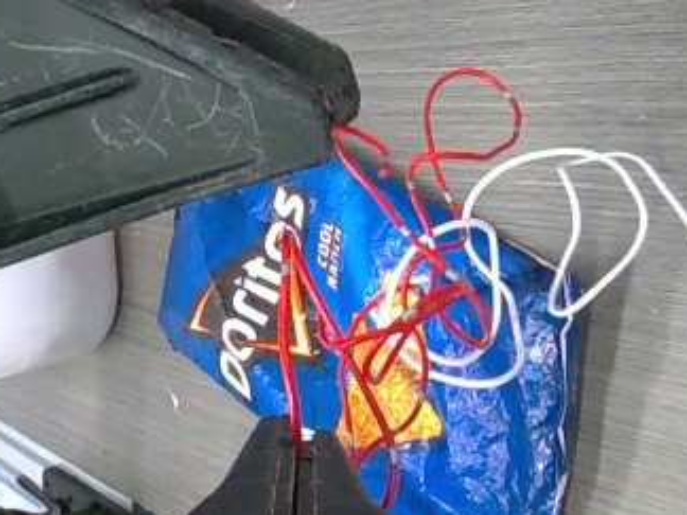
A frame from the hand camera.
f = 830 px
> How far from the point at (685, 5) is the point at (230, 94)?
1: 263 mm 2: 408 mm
1: 263 mm
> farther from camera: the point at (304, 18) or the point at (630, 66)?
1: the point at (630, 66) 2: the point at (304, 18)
2: the point at (304, 18)
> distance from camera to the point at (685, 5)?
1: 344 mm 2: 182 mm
1: 344 mm
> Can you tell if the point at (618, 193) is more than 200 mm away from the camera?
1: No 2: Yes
2: Yes
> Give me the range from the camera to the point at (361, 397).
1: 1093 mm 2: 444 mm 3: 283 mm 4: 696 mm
2: 444 mm
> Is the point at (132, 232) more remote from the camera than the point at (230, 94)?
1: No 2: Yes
2: Yes
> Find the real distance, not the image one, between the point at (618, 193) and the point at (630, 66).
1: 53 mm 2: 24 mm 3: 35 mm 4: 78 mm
1: 53 mm
